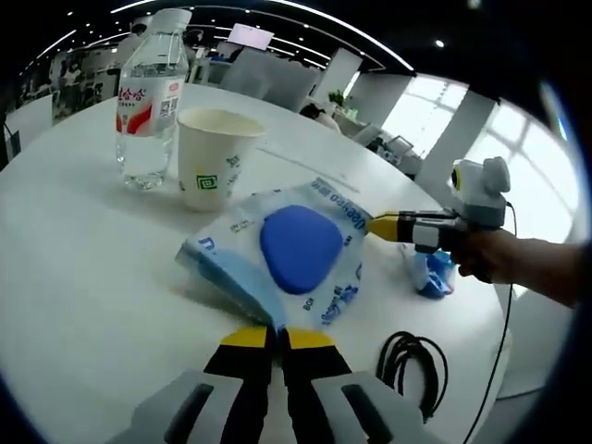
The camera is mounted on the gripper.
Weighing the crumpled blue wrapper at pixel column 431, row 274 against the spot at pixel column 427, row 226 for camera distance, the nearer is the spot at pixel column 427, row 226.
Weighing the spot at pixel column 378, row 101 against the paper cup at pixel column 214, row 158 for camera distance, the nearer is the paper cup at pixel column 214, row 158.
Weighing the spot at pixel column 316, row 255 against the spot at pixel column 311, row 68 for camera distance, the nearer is the spot at pixel column 316, row 255.
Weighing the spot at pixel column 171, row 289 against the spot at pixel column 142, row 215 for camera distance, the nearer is the spot at pixel column 171, row 289.
